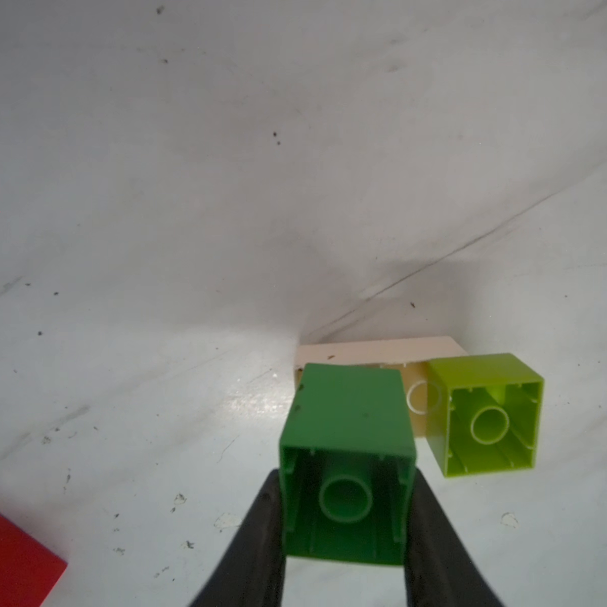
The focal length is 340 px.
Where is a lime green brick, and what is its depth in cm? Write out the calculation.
Position in the image: (484, 390)
Opposite edges: (427, 415), (539, 415)
Apparent size = 539 − 427 = 112 px
Real size ≈ 3.5 cm
Distance = focal length × real size ÷ apparent size = 340 × 3.5 ÷ 112 = 10.6 cm
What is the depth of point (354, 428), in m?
0.083
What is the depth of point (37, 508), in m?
0.148
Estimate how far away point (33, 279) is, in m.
0.126
